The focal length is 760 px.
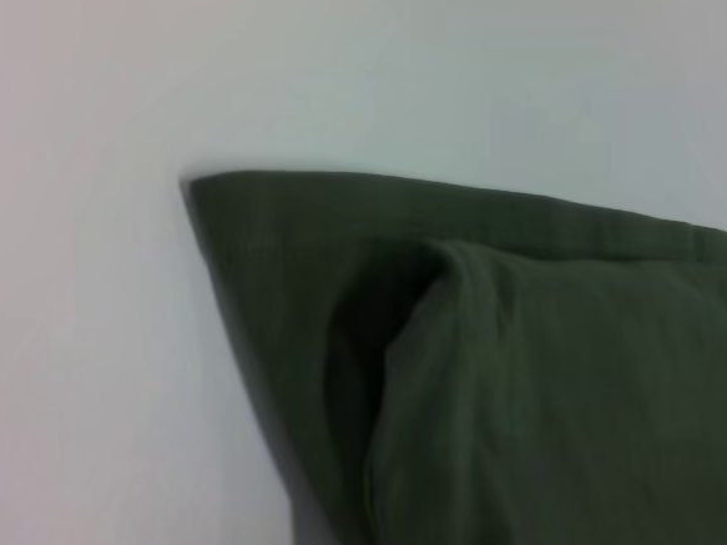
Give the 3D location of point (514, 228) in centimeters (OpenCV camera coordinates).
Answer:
(5.1, -1.5, 25.8)

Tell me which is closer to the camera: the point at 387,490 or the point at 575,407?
the point at 387,490

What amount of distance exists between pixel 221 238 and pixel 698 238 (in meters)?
0.243

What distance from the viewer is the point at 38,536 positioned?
14.0cm

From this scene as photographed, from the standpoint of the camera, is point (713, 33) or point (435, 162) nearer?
point (435, 162)

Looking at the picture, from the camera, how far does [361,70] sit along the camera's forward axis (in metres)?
0.225

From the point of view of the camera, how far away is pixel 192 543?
0.522 ft

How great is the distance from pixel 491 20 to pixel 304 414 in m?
0.167

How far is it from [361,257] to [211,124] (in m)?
0.052

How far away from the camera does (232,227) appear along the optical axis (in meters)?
0.182

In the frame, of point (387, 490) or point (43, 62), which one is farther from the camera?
point (387, 490)

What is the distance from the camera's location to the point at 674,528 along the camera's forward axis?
27.7 cm

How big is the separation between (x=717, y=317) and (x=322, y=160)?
207 mm

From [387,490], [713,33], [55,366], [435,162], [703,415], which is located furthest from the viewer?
[713,33]

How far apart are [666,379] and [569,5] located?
0.155 m

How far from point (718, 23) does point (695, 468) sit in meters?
0.255

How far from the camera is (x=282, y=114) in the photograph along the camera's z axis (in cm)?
20.2

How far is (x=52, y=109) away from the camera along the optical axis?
16.1 centimetres

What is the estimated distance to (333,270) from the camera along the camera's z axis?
0.198 m

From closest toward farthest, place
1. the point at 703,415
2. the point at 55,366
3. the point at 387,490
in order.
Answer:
the point at 55,366
the point at 387,490
the point at 703,415

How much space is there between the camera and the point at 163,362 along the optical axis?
0.164 m

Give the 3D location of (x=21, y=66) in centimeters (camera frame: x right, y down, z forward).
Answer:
(-7.0, -4.2, 15.8)

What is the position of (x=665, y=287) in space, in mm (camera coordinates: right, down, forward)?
(121, 6, 307)
